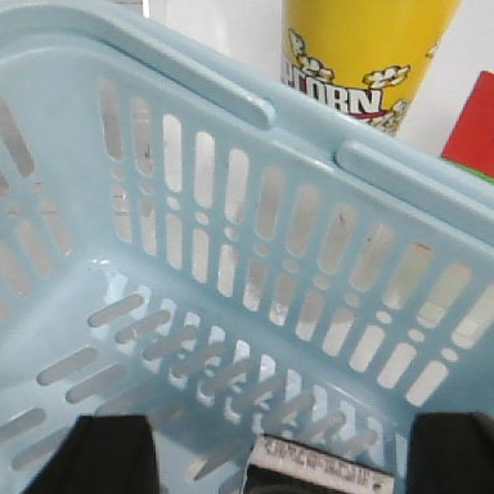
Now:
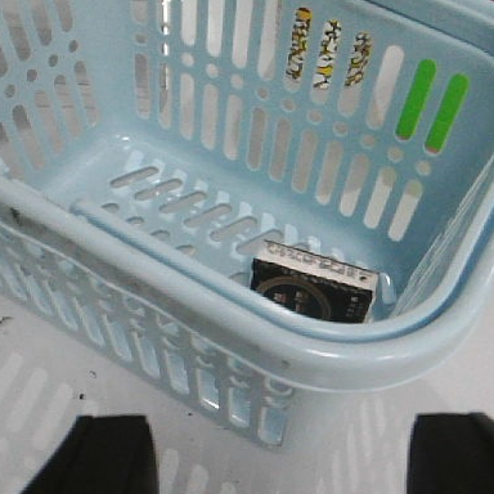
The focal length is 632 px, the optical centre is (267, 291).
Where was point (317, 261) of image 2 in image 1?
[322, 463]
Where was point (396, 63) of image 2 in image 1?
[421, 259]
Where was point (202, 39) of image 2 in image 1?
[190, 189]
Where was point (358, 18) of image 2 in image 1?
[375, 209]
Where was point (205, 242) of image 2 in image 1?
[195, 398]
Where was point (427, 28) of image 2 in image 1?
[461, 233]
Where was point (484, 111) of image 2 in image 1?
out of view
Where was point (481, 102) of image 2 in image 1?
out of view
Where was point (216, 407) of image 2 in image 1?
out of view
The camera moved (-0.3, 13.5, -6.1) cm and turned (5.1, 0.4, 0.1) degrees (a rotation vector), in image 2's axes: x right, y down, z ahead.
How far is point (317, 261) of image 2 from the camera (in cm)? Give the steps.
Same point in image 1: (322, 463)
Lens distortion: small
Corrected for the turn = (322, 463) rotated by (-5.1, -0.4, -0.1) degrees = (319, 525)
Shift in y = 525 - 261 = 264 px
Pixels from centre = 525 - 291 = 234 px
Depth = (focal length × move down - pixels from centre × move ahead) / shift = (632 × 13.5 - 234 × (-6.1)) / 264 = (8532 - (-1427.4)) / 264 = 9959.4 / 264 = 37.7 cm
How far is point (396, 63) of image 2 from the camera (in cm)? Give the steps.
Same point in image 1: (421, 259)
Lens distortion: small
Corrected for the turn = (421, 259) rotated by (-5.1, -0.4, -0.1) degrees = (416, 315)
Shift in y = 315 - 63 = 252 px
Pixels from centre = 315 - 291 = 24 px
Depth = (focal length × move down - pixels from centre × move ahead) / shift = (632 × 13.5 - 24 × (-6.1)) / 252 = (8532 - (-146.4)) / 252 = 8678.4 / 252 = 34.4 cm
